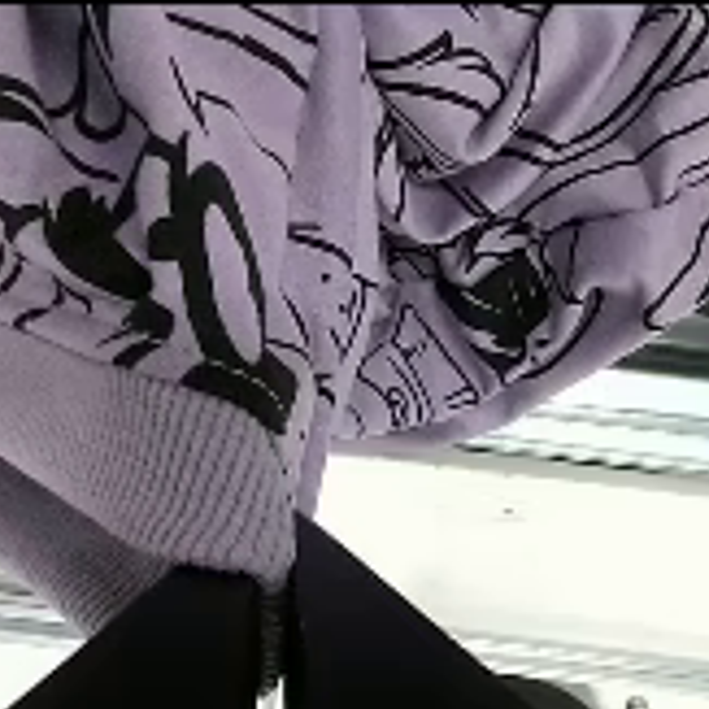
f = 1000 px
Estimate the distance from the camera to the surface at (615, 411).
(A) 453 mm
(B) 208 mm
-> (A)
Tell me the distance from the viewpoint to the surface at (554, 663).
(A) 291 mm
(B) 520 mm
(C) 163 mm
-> (B)
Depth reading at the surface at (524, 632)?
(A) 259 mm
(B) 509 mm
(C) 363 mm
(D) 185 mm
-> (B)
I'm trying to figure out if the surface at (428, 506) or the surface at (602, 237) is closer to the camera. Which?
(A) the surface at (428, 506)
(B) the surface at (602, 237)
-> (B)
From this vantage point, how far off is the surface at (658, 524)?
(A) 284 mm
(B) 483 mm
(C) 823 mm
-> (B)
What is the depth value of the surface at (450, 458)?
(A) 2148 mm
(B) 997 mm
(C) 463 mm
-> (C)
